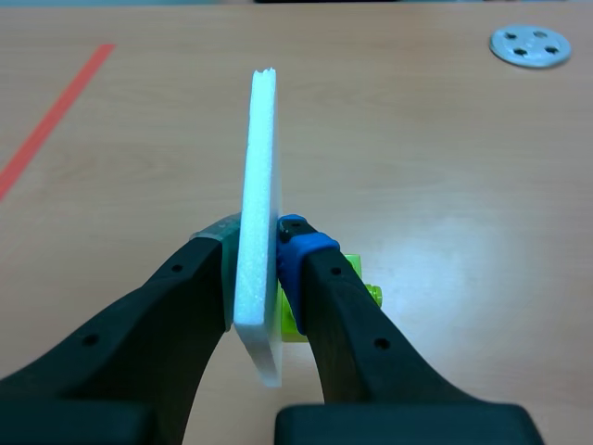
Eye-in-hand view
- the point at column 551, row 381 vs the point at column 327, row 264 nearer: the point at column 327, row 264
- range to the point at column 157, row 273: 8.6 cm
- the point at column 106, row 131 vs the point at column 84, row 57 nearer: the point at column 106, row 131
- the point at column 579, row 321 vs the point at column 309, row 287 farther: the point at column 579, row 321
